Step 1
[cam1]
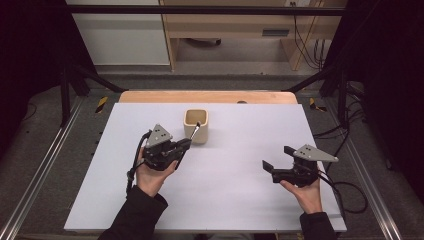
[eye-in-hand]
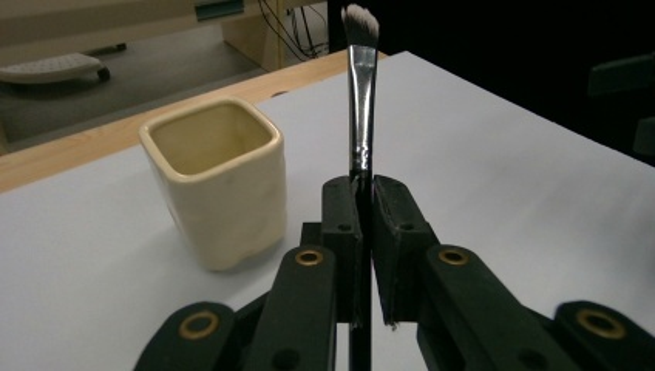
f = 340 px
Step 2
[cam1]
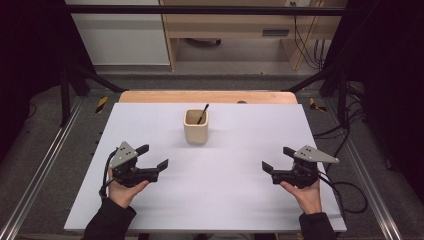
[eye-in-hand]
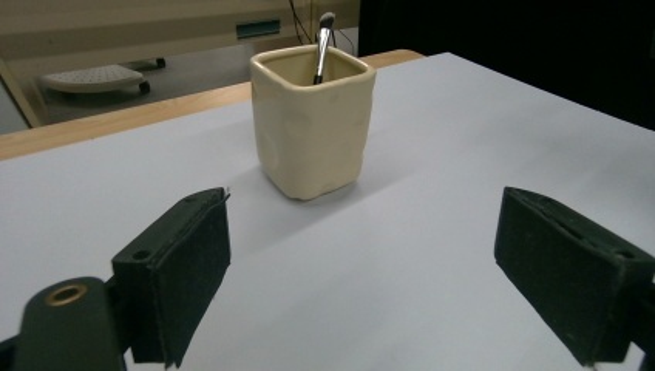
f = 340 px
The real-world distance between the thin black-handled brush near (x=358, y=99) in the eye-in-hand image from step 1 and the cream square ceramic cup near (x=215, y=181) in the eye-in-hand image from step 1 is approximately 13.1 centimeters.
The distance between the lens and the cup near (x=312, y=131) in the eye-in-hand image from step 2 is 24.5 centimeters.
